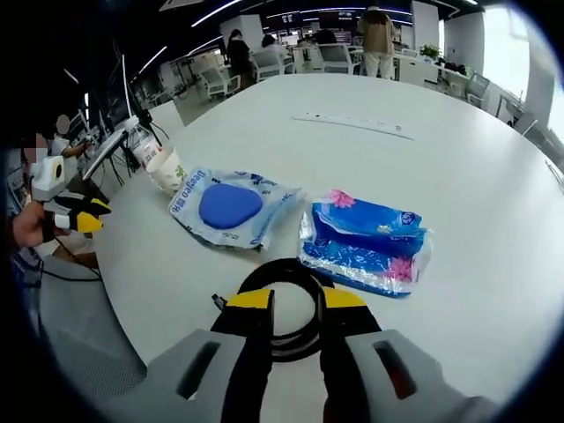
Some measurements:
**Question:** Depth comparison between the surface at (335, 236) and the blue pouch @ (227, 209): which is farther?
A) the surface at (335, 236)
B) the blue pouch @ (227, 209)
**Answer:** B) the blue pouch @ (227, 209)

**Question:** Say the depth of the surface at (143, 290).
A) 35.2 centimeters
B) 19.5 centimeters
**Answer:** B) 19.5 centimeters

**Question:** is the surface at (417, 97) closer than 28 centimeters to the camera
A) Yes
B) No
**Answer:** B) No

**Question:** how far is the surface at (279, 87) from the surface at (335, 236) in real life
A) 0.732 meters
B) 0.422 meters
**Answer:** A) 0.732 meters

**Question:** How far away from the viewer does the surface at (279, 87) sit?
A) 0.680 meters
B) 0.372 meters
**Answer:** A) 0.680 meters

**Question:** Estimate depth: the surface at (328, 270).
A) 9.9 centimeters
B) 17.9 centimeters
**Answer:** B) 17.9 centimeters

